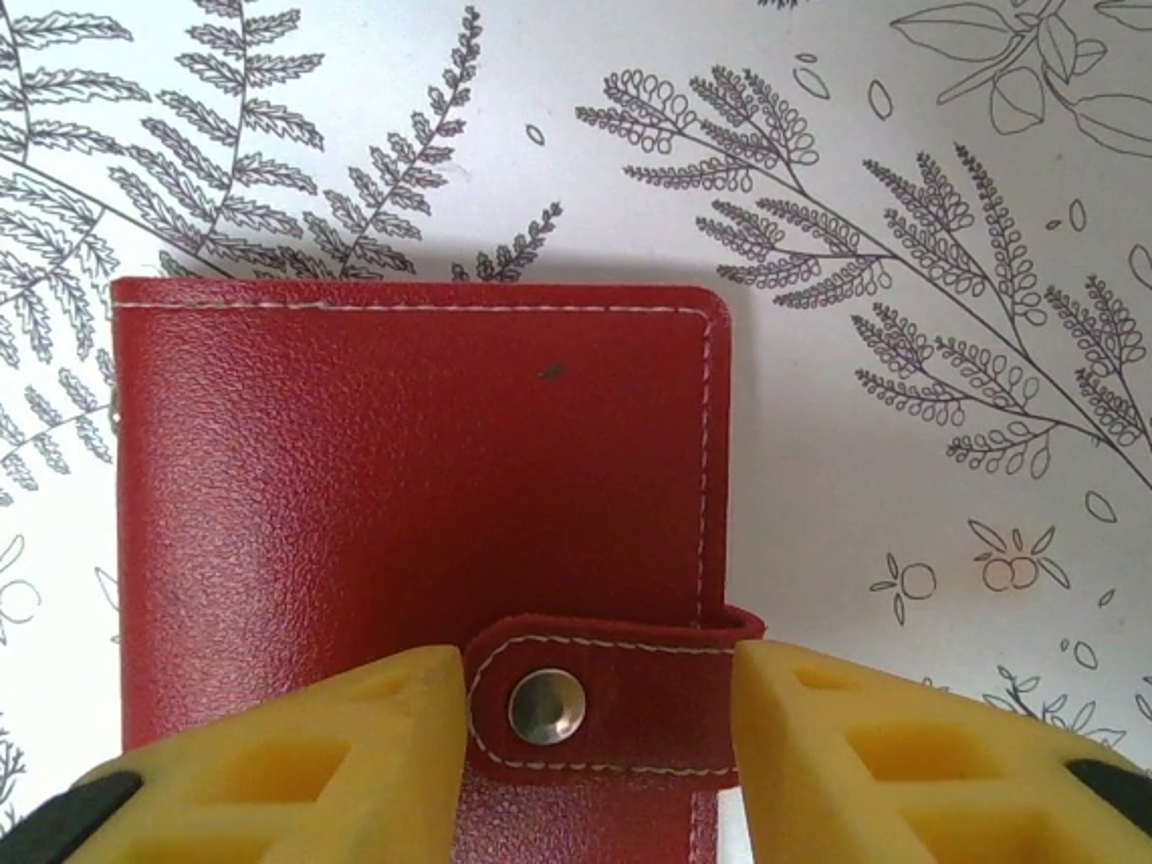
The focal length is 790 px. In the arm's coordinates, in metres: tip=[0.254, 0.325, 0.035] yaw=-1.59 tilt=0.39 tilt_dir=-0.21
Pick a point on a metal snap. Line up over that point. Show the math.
Metal snap: at (545, 707)
Going straight down, the gripper lands at: (601, 679)
Error right in the image ≈ -0.007 m
Error up in the image ≈ -0.002 m
Image right, in the arm's axes = (cos(yaw), sin(yaw)) = (cos(-1.59), sin(-1.59)) = (-0.019, -1.000)
Image up, in the arm's axes = (-sin(yaw), cos(yaw)) = (1.000, -0.019)
Move = error right × image right + error up × image up = -0.007 × (-0.019, -1.000) + (-0.002) × (1.000, -0.019) = (-0.002, 0.007) m
Target = tip + move = (0.254, 0.325) + (-0.002, 0.007) = (0.252, 0.332) m
Distance to move = √((-0.002)² + 0.007²) = 0.007 m
Lined up before the move (within 0.02 m)? 0.007 < 0.02, so yes
